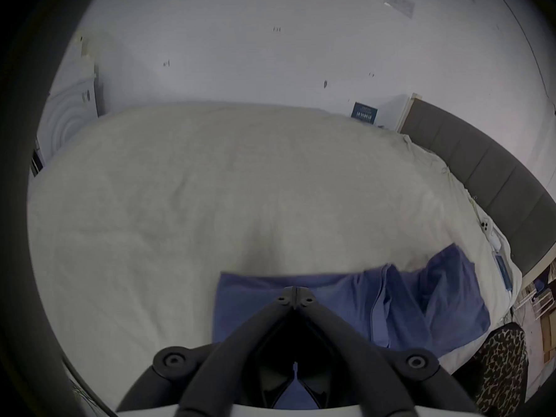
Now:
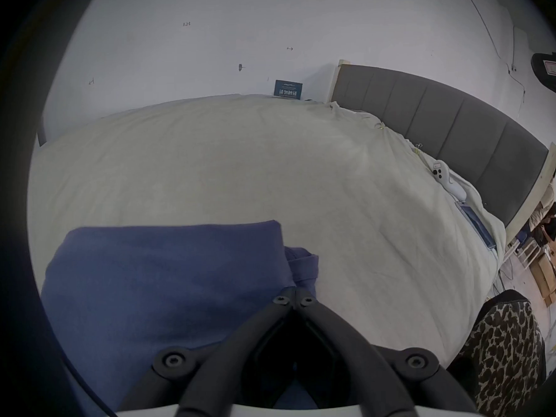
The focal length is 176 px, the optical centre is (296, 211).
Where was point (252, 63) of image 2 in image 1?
[336, 82]
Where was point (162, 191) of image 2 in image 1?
[337, 225]
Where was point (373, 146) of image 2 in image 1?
[445, 197]
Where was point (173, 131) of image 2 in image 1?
[302, 153]
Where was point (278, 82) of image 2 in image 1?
[356, 105]
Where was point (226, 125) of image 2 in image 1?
[346, 159]
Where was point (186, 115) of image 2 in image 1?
[298, 132]
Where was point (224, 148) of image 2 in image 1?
[361, 189]
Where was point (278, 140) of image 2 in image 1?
[390, 186]
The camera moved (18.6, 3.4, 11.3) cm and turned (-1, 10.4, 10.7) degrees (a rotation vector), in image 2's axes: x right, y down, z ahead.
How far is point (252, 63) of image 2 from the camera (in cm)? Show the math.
Match in image 1: (336, 82)
Lens distortion: too large to triangulate
Estimated depth ≈ 75.1 cm
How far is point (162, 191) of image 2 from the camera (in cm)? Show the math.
Match in image 1: (337, 225)
Lens distortion: too large to triangulate
Estimated depth ≈ 17.9 cm
